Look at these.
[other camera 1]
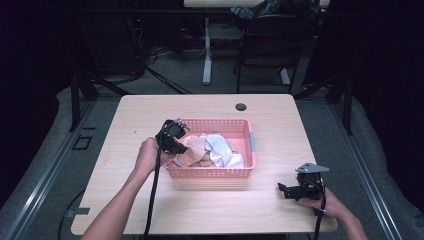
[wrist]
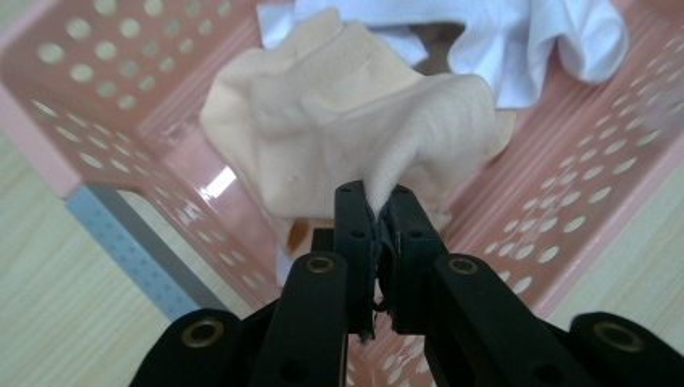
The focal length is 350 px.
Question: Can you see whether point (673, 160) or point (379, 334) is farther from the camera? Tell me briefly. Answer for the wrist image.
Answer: The farther one is point (379, 334).

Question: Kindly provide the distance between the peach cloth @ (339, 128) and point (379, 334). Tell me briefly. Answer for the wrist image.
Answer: Just about 113 millimeters.

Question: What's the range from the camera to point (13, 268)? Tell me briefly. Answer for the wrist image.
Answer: About 204 millimeters.

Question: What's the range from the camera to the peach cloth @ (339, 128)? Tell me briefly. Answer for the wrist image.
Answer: About 152 millimeters.

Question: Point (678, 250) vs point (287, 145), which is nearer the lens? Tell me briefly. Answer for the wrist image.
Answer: Closer: point (287, 145)

